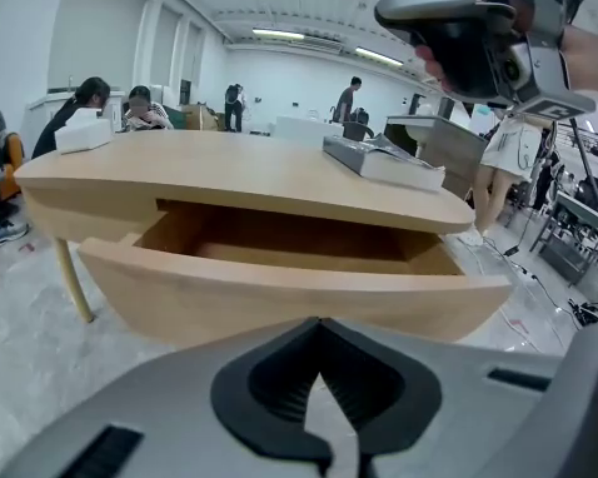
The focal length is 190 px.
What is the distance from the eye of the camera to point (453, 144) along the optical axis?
84.4 cm

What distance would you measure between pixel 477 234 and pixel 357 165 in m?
1.579

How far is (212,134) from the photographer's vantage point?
1.632 feet

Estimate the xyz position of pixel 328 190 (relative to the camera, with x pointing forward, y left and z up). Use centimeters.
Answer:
(19.5, -3.1, 5.1)

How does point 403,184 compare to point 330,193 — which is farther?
point 403,184

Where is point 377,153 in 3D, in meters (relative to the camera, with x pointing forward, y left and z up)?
(0.259, -0.119, 0.133)

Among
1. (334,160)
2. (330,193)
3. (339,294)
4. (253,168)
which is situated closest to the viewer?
(339,294)

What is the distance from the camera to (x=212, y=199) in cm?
16.4

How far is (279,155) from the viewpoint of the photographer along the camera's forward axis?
31.7 cm

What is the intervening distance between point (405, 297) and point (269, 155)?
0.963 feet

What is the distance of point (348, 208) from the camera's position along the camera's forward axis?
0.550ft

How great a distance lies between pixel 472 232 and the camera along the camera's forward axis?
117.1cm

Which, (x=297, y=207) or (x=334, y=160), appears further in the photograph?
(x=334, y=160)

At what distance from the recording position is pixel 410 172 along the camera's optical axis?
27.9 centimetres

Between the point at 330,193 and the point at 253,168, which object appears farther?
the point at 253,168

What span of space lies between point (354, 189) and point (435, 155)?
112.3 cm

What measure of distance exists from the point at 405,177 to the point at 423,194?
4.7 centimetres

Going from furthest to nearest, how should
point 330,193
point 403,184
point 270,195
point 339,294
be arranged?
point 403,184 → point 330,193 → point 270,195 → point 339,294

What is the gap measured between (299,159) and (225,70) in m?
5.744

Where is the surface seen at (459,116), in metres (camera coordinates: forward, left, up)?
(3.879, -4.830, 3.716)

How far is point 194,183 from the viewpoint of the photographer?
16.4cm

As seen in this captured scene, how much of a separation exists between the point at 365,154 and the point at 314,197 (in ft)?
0.495

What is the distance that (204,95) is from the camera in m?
3.743
